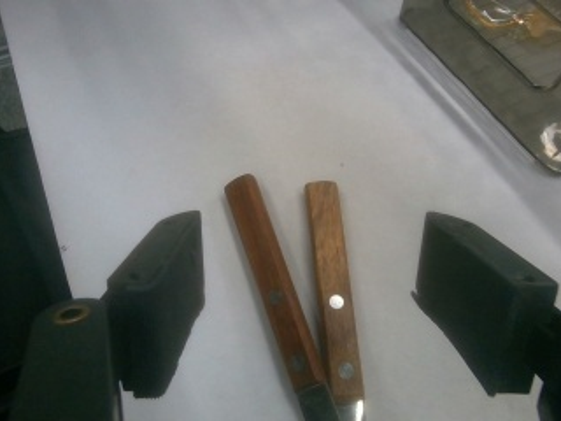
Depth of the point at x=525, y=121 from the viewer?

around 20.6 cm

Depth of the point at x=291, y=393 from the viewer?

around 15.3 cm

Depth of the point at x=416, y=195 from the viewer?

around 19.9 cm

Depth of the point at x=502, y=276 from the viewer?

around 7.0 cm

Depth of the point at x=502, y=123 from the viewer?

around 22.0 cm

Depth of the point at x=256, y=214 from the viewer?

around 17.4 cm

